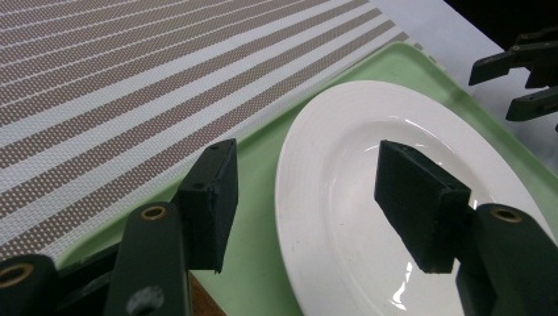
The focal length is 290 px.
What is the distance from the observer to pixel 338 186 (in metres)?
0.201

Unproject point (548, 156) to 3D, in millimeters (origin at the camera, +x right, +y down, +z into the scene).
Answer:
(317, -3, 334)

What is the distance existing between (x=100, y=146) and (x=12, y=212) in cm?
4.9

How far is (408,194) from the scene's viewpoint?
86mm

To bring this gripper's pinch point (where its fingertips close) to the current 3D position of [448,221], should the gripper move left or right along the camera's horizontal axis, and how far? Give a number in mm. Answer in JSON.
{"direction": "right", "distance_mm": 34}

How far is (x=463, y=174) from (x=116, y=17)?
0.291 meters

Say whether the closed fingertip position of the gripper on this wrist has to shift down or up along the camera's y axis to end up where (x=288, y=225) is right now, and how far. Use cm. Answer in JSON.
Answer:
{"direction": "down", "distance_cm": 3.1}

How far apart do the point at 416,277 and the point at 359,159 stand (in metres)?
0.088

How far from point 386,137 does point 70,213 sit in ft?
0.679

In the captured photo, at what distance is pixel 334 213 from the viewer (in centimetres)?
19.0

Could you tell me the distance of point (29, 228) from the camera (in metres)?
0.132

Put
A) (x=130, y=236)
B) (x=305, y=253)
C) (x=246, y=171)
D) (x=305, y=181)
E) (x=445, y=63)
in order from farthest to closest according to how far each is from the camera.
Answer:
1. (x=445, y=63)
2. (x=246, y=171)
3. (x=305, y=181)
4. (x=305, y=253)
5. (x=130, y=236)

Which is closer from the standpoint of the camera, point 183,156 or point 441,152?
point 183,156

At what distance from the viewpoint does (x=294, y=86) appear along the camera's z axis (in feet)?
0.785

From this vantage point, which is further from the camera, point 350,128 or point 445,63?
point 445,63

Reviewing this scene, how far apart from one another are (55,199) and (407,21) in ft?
1.353

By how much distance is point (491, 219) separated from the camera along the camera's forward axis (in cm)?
6.5

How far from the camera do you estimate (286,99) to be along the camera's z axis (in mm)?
229

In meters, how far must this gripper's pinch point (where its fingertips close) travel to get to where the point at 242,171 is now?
0.077

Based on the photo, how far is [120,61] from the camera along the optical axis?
7.58 inches

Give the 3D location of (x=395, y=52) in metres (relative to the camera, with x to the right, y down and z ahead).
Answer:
(0.127, -0.116, 0.311)

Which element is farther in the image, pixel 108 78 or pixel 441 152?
pixel 441 152

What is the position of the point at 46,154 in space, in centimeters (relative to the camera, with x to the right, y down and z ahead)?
(-12.3, -0.2, 14.9)

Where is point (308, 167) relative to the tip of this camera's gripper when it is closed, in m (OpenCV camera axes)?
(0.007, 0.003, 0.051)

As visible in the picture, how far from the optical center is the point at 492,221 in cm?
6.4

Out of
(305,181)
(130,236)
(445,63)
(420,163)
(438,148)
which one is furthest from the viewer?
(445,63)

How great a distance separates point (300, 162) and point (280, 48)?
0.464 ft
